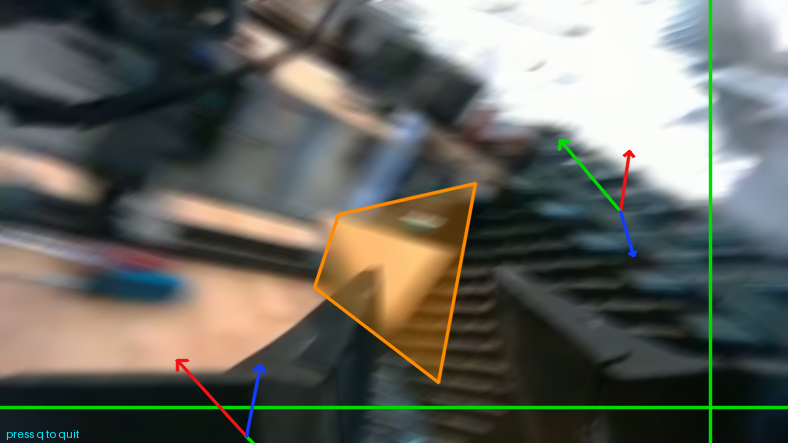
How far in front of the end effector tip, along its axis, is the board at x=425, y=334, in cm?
25.6
